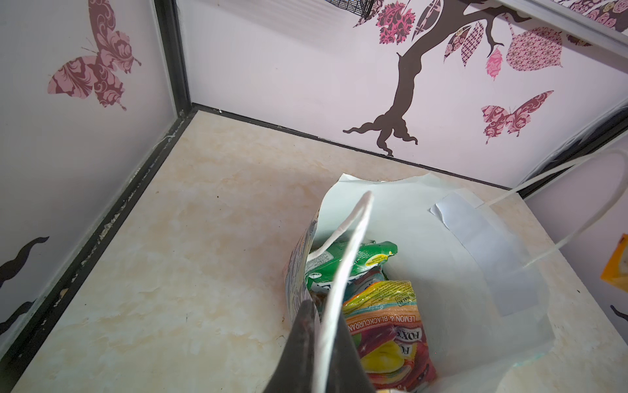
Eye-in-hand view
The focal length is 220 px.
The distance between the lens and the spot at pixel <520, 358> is 16.4 cm.
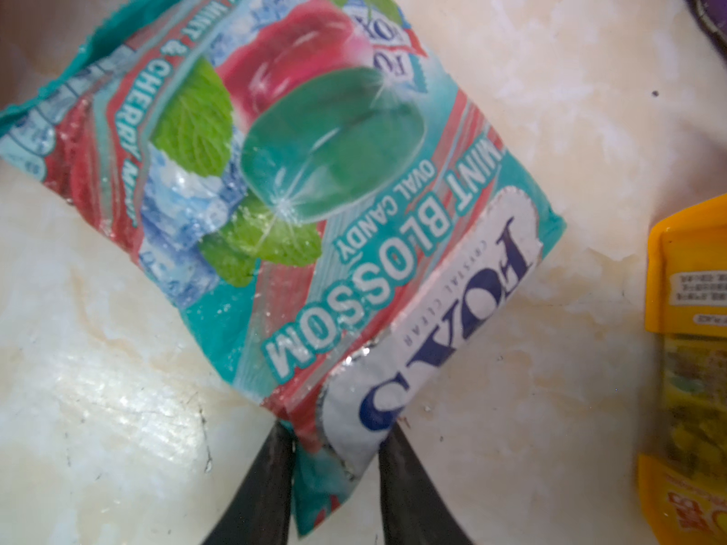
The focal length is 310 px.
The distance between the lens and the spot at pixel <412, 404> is 12.3 cm.
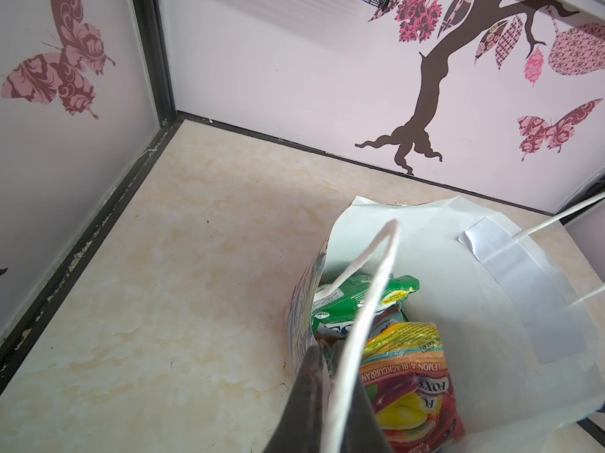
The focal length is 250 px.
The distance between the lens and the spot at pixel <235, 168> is 54.5 cm.
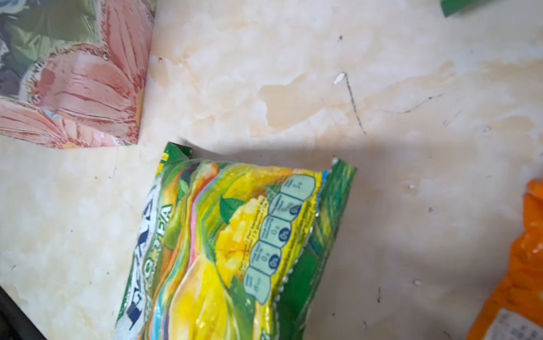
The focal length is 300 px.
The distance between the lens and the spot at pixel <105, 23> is 19.8 cm.
